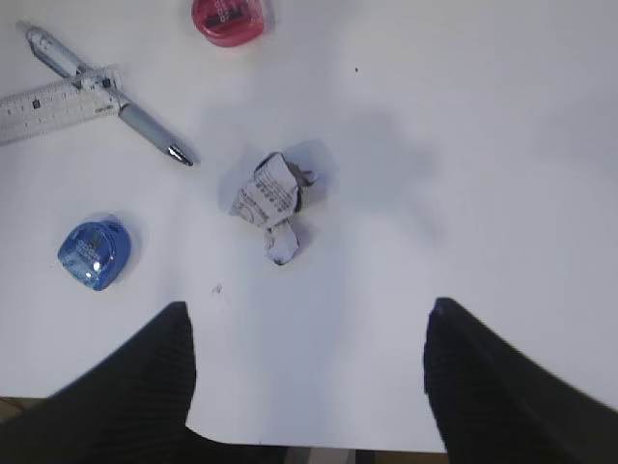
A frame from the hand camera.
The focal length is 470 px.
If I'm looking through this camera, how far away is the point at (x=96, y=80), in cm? Looks like 30.5 cm.
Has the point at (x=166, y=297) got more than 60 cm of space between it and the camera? No
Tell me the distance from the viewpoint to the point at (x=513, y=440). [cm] Its depth is about 7.4 cm.
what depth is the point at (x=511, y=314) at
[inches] Estimated at 11.1 in.
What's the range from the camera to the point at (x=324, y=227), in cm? Close to 29.6 cm.
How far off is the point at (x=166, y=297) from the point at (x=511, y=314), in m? About 0.215 m.
